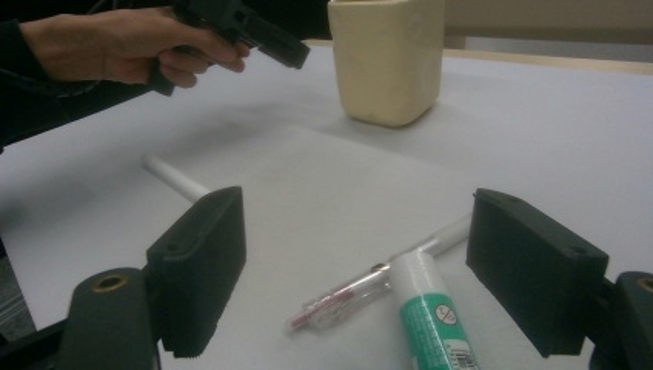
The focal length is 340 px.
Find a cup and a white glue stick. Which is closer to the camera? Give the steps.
Cup: at (387, 31), depth ≈ 26.4 cm
White glue stick: at (441, 350), depth ≈ 12.9 cm
Depths: 12.9 < 26.4
Closer: white glue stick
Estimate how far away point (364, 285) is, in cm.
18.0
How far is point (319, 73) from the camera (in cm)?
48.4
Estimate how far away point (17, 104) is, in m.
0.284
